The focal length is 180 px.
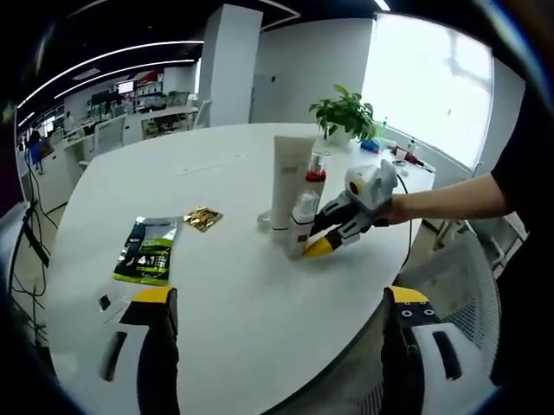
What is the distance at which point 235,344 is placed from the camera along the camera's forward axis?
177 mm

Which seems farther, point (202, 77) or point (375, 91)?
point (202, 77)

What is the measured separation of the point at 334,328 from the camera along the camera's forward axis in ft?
0.684

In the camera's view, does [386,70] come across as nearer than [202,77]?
Yes

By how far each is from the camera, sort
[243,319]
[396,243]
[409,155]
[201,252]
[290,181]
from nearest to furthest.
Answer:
1. [243,319]
2. [290,181]
3. [201,252]
4. [396,243]
5. [409,155]

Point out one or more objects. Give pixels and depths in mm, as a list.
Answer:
- round white table [216, 294]: 233 mm
- tall white tube [285, 181]: 264 mm
- potted plant [348, 115]: 825 mm
- small gold packet [203, 218]: 357 mm
- small pump bottle [300, 223]: 257 mm
- large white bottle [315, 173]: 281 mm

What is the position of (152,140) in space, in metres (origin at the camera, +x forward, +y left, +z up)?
(0.788, 0.709, 0.373)

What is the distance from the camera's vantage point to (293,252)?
29.4cm

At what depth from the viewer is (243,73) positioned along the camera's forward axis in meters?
2.364

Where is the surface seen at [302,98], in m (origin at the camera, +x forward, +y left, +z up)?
(2.689, -0.375, 1.850)

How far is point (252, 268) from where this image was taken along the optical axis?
0.281 metres

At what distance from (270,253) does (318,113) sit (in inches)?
38.58

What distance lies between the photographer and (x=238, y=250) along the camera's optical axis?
30.7cm

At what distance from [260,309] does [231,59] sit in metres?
3.163

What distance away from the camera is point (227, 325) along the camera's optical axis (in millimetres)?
197

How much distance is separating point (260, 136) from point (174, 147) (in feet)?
1.494

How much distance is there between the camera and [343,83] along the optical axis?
2105mm

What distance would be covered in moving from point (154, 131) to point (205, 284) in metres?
3.991
